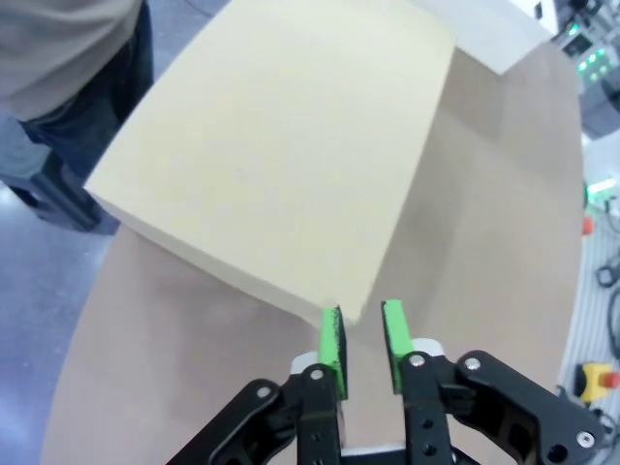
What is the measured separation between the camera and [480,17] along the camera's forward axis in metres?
0.41

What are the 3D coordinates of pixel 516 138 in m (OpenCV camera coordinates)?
(0.316, -0.157, 0.471)

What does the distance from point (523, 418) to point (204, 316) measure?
30.1cm

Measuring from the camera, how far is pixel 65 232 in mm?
1122

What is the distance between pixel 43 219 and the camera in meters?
1.11

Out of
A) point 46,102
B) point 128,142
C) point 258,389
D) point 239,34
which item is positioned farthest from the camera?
point 46,102

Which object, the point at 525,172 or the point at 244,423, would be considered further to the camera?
the point at 525,172

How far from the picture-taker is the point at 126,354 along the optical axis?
30.1 centimetres

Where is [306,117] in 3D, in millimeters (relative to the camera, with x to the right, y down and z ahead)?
(-6, -93, 259)

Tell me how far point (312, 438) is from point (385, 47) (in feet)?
1.06

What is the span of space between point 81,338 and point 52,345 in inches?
42.58

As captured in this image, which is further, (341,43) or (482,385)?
(341,43)

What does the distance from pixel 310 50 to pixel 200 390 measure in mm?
330

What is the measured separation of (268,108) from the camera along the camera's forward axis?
25.4 cm

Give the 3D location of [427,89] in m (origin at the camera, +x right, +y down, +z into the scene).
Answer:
(0.106, -0.138, 0.296)

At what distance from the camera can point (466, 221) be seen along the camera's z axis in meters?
0.41

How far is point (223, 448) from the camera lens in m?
0.08

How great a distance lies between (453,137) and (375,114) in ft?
0.72

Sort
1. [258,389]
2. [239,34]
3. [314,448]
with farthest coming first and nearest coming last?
[239,34] > [258,389] > [314,448]

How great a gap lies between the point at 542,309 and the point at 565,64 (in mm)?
572

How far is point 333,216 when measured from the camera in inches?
9.71

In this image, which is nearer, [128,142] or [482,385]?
[482,385]

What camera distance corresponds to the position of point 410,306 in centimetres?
37.2
